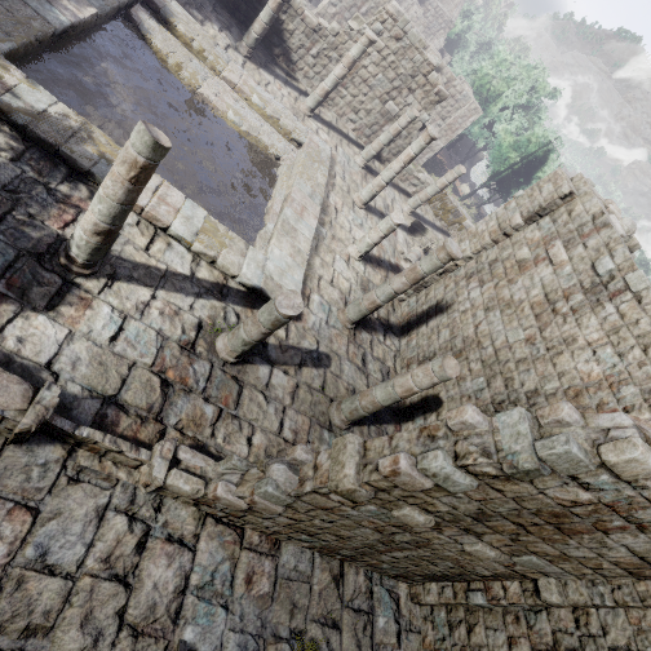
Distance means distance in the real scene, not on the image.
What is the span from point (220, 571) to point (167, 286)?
18.2 feet

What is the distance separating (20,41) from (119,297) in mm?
6194

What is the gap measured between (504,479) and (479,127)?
4287 cm

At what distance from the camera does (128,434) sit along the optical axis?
6.77m

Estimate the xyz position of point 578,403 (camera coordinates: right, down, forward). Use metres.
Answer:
(5.48, 1.70, 9.43)

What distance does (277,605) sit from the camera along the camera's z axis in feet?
24.0

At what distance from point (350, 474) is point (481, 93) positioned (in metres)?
43.9

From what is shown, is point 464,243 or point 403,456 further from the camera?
point 464,243

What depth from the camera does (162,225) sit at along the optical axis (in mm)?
9084

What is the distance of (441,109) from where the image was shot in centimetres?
3170

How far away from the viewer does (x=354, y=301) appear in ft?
41.6

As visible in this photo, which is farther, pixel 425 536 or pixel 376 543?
pixel 376 543

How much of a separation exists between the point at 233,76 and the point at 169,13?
8.90 feet

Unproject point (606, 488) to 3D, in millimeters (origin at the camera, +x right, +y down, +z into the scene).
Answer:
(3189, 1866, 4969)

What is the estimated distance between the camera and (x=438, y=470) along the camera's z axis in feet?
16.5

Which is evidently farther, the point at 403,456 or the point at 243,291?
the point at 243,291

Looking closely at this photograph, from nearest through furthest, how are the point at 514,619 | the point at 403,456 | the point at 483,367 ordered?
the point at 403,456
the point at 514,619
the point at 483,367

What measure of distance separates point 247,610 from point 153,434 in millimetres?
3342

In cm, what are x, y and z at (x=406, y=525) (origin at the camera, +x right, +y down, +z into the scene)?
(126, 316, 668)

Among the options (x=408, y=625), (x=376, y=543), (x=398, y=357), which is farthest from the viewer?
(x=398, y=357)

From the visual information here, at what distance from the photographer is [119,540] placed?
6006mm

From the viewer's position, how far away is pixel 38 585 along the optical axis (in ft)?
16.8

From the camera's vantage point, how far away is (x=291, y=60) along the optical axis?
19.2 meters
